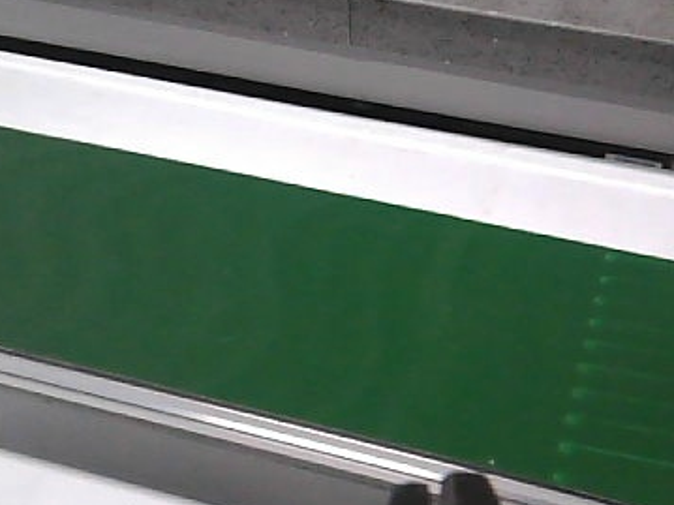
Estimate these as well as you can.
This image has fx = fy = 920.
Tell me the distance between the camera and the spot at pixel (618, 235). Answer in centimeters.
55.9 cm
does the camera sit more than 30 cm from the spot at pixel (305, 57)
yes
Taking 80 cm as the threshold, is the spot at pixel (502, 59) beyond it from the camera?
no
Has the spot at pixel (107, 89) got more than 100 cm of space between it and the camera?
no
